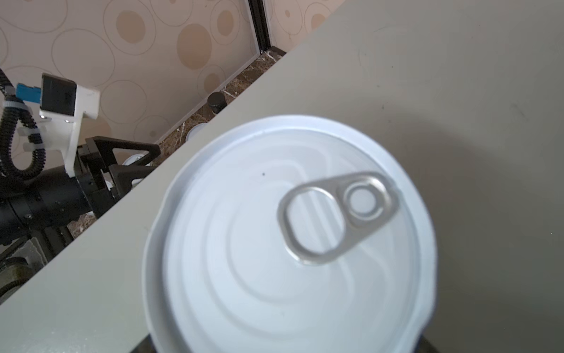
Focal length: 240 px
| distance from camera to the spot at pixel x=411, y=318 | 6.6 cm |
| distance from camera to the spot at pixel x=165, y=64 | 61.9 cm |
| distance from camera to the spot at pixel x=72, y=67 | 48.5 cm |
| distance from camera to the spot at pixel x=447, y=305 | 10.1 cm |
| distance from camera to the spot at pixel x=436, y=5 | 19.1 cm |
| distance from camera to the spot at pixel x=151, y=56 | 58.3 cm |
